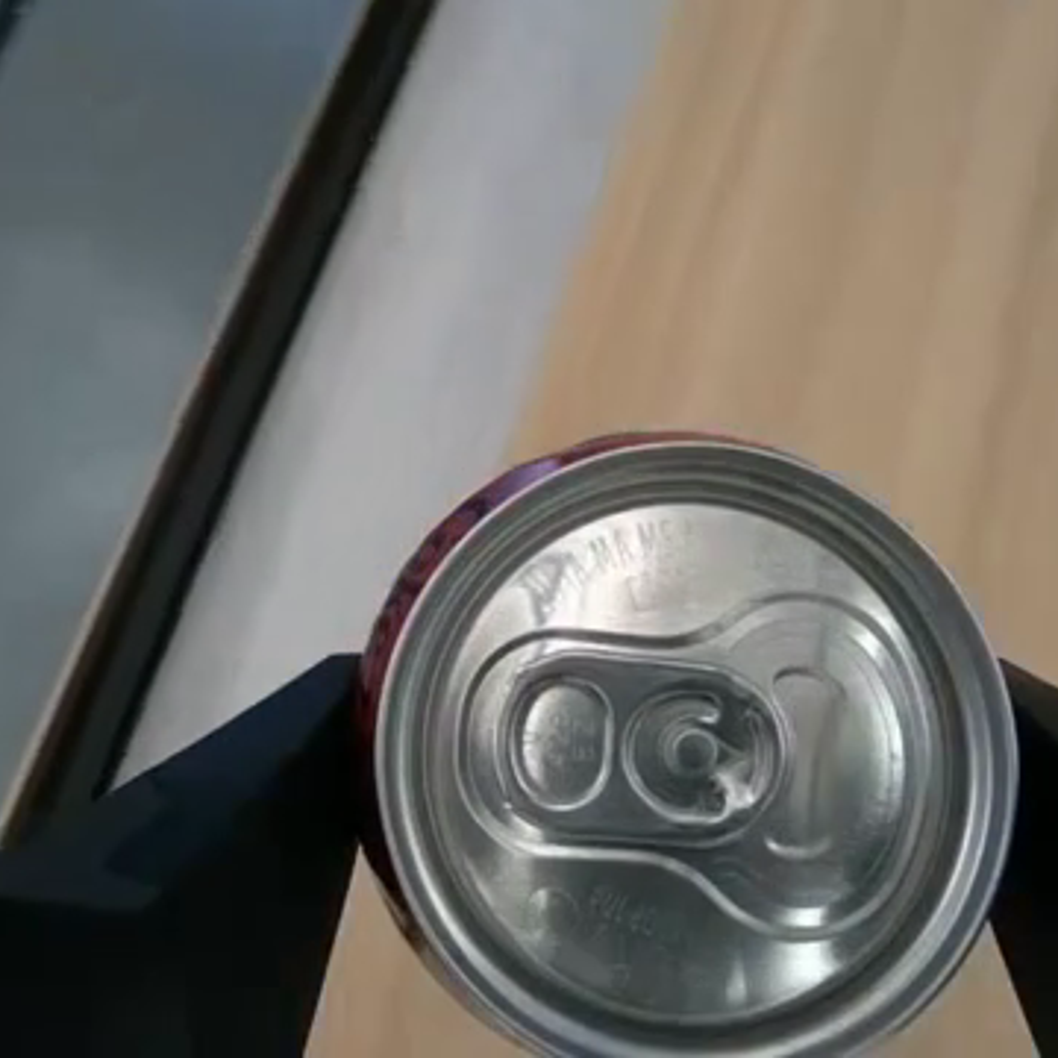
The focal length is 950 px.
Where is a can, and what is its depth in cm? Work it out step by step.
Pixel: (686, 703)
Edges: (365, 745), (1012, 745)
Span in pixels = 1012 - 365 = 647 px
Real span ~ 5.7 cm
Distance from the camera = focal length * real span / span in pixels = 950 * 5.7 / 647 = 8.4 cm
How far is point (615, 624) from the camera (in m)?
0.08
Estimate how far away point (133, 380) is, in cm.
136.2
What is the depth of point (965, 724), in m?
0.08
